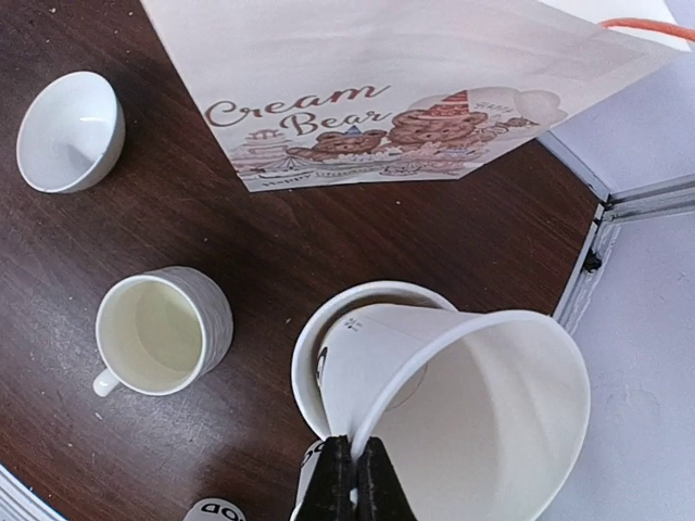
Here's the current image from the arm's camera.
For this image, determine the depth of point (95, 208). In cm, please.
30.4 centimetres.
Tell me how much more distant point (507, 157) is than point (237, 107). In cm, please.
22.7 centimetres.
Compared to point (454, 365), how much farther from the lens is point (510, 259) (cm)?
20.1 centimetres.
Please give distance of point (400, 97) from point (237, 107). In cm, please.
7.4 centimetres.
